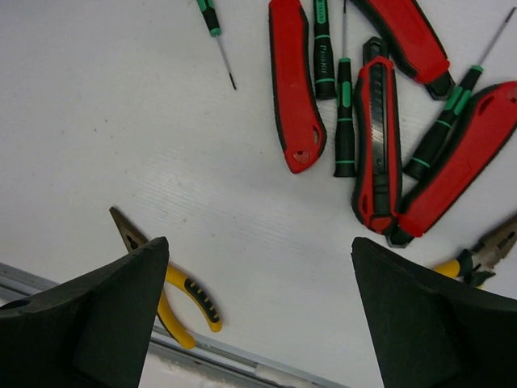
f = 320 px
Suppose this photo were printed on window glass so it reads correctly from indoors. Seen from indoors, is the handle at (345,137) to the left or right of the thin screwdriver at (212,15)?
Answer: right
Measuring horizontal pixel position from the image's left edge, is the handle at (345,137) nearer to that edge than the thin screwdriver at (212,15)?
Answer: no
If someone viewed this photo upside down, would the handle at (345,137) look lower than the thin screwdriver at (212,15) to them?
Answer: no
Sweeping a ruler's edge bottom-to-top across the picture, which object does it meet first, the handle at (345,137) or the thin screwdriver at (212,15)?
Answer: the handle
